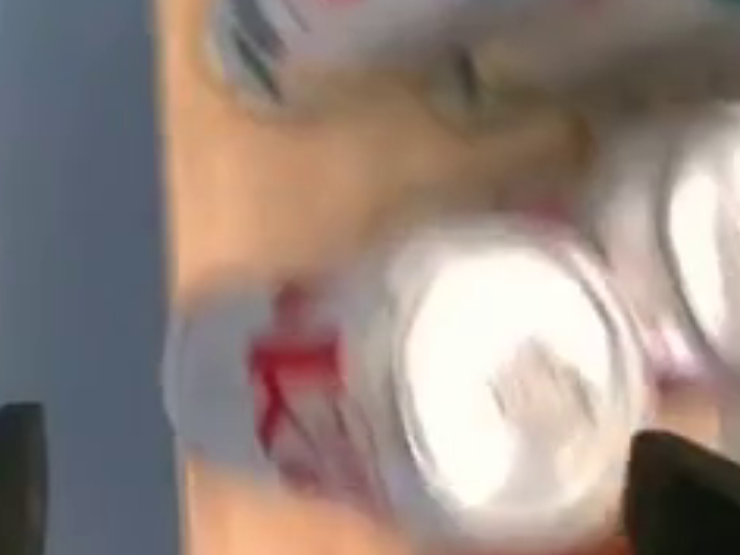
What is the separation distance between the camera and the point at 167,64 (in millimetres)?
278

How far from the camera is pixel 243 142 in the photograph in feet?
0.935

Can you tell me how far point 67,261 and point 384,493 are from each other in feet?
0.846

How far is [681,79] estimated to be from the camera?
0.276m

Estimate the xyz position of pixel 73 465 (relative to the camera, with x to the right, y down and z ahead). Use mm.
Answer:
(-116, 74, 388)

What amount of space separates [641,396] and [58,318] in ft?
0.871

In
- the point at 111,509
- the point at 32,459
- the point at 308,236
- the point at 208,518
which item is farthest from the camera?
the point at 111,509

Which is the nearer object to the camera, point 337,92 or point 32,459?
point 32,459

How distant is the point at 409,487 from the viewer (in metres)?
0.171

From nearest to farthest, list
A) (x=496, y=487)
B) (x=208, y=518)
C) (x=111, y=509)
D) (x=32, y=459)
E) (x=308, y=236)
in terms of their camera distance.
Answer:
(x=32, y=459) → (x=496, y=487) → (x=208, y=518) → (x=308, y=236) → (x=111, y=509)

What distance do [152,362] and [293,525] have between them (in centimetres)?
17.0

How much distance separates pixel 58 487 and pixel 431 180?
0.627ft

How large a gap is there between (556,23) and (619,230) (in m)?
0.064

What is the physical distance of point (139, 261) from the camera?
0.412 meters

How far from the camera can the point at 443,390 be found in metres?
0.172

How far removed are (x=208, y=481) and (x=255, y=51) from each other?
0.108 metres

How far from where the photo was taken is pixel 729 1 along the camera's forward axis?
0.224 m

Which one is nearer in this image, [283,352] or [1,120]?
[283,352]

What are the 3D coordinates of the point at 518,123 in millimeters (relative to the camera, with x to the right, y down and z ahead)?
(43, -46, 311)

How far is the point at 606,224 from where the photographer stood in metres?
0.210

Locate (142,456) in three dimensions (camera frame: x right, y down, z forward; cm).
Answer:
(-9.2, 7.2, 40.1)

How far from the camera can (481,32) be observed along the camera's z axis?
23.7cm

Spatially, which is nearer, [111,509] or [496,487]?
[496,487]
